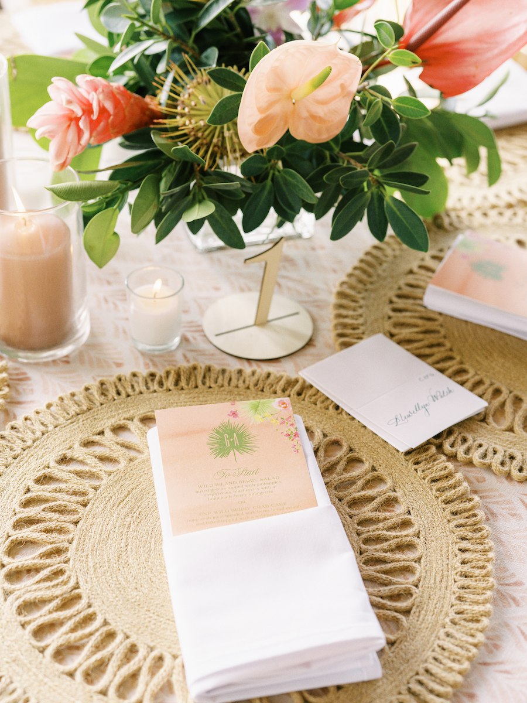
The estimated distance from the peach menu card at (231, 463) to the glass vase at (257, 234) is 31.8 cm.
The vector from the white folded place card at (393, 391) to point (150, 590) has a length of 27.2 cm.
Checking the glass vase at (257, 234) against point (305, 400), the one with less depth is point (305, 400).
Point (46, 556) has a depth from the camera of 68.5 cm.
